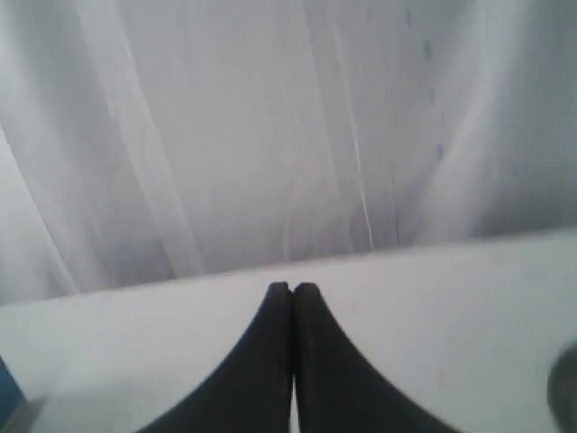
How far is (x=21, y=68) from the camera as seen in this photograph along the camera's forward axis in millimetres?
647

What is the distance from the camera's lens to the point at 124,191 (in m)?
0.717

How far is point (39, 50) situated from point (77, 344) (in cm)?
41.3

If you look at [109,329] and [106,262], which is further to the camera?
[106,262]

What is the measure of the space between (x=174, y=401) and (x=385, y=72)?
0.482 m

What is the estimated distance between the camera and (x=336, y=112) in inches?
25.00

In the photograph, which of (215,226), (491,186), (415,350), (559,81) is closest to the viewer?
(415,350)

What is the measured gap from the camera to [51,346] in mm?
609

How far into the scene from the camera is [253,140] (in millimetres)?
663

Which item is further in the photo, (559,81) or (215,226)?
(215,226)

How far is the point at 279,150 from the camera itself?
2.185 feet

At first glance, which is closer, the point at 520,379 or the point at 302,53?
the point at 520,379

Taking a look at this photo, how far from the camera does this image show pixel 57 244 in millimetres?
761

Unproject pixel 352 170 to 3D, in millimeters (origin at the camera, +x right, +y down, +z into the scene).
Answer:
(100, -39, 672)

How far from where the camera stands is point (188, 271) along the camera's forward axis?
77.7cm

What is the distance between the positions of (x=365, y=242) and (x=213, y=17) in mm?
408

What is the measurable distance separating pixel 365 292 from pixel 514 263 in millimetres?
204

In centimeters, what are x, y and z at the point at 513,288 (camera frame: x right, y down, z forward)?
(28.0, 11.3, 55.5)

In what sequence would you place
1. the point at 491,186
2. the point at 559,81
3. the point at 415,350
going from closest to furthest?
the point at 415,350, the point at 559,81, the point at 491,186

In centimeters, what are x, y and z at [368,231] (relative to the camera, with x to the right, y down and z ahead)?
(13.1, 5.6, 71.4)

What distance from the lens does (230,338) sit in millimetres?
556

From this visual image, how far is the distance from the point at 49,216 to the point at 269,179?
1.232 ft

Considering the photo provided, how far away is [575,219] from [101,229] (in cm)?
75.3
